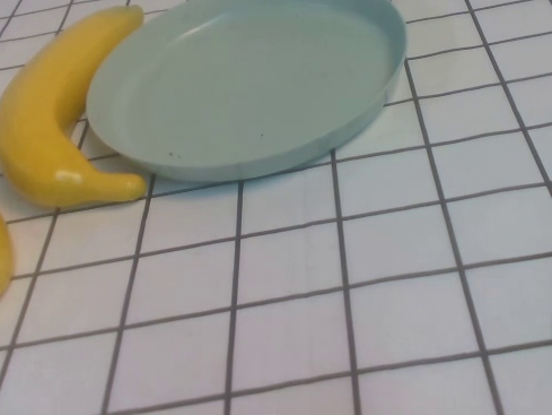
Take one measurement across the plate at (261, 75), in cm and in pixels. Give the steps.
Real size ≈ 18.6 cm
Edges: (89, 120), (406, 41)
Apparent size = √((406 - 89)² + (120 - 41)²) = 327 px
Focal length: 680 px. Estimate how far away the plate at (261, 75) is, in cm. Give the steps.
Distance from the camera = focal length × real size / apparent size = 680 × 18.6 / 327 = 38.7 cm
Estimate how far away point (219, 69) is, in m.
0.434
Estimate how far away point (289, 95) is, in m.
0.400
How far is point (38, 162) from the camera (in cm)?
34.6
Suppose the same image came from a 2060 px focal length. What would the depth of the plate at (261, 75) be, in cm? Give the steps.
Distance from the camera = focal length × real size / apparent size = 2060 × 18.6 / 327 = 117.2 cm
